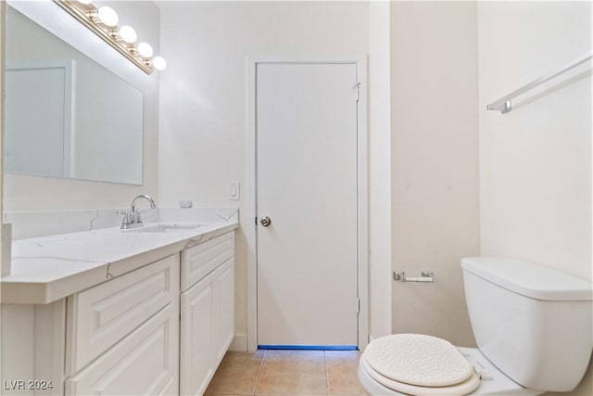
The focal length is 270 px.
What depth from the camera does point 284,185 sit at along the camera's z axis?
183 cm

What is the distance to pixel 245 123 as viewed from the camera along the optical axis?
1857 millimetres

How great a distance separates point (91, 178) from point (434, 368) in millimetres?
1668

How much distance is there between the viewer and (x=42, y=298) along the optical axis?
494mm

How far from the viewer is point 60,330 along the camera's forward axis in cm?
54

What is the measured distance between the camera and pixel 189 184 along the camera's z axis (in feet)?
6.15

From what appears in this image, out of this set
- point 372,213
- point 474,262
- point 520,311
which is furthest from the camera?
point 372,213

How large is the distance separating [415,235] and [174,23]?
2.11m

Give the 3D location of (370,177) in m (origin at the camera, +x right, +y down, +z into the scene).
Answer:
(0.50, -0.14, 1.79)

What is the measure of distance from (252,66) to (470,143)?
1.44 m

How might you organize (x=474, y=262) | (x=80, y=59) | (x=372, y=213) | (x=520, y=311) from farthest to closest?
(x=372, y=213) → (x=80, y=59) → (x=474, y=262) → (x=520, y=311)

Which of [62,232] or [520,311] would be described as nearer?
[520,311]

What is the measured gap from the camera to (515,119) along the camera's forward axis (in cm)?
111

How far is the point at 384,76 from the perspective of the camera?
1.45m

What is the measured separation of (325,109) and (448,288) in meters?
1.30

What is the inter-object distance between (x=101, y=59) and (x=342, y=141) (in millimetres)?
1449

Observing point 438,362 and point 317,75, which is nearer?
point 438,362

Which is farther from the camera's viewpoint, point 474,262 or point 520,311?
point 474,262

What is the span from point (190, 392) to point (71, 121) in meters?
1.30

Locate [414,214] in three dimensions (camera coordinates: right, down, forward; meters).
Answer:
(0.59, 0.08, 1.33)

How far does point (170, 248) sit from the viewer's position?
932mm

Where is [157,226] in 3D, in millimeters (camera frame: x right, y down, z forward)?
(-825, 170, 1570)

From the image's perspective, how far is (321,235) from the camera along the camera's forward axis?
5.96 feet
